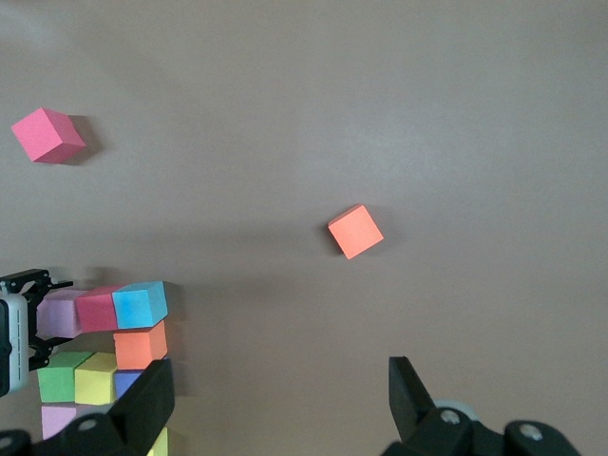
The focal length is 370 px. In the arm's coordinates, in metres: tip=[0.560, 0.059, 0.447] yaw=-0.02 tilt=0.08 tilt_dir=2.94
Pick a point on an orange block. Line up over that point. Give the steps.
Orange block: pixel (355, 232)
Spot straight below the gripper: (317, 237)
Error right in the image ≈ 0.059 m
Error up in the image ≈ 0.015 m
Image right, in the arm's axes = (cos(yaw), sin(yaw)) = (cos(-0.02), sin(-0.02)) = (1.000, -0.020)
Image up, in the arm's axes = (-sin(yaw), cos(yaw)) = (0.020, 1.000)
Move = error right × image right + error up × image up = 0.059 × (1.000, -0.020) + 0.015 × (0.020, 1.000) = (0.059, 0.014) m
Goal = tip + move = (0.560, 0.059) + (0.059, 0.014) = (0.619, 0.073) m
Length of the move = √(0.059² + 0.014²) = 0.061 m
Already lined up (within 0.02 m)? 0.061 ≥ 0.02, so no
